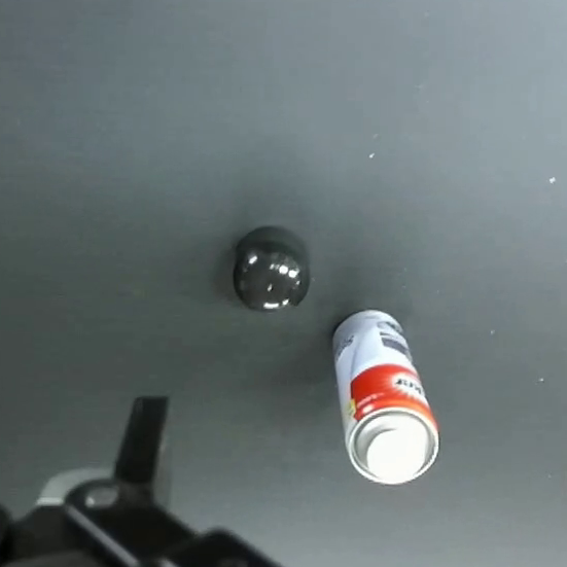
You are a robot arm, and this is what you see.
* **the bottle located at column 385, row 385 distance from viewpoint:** 17.6 inches
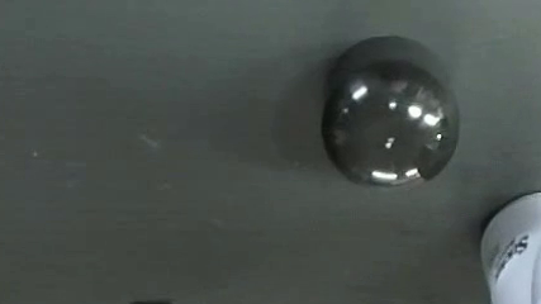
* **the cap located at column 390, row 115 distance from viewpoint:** 13.4 inches
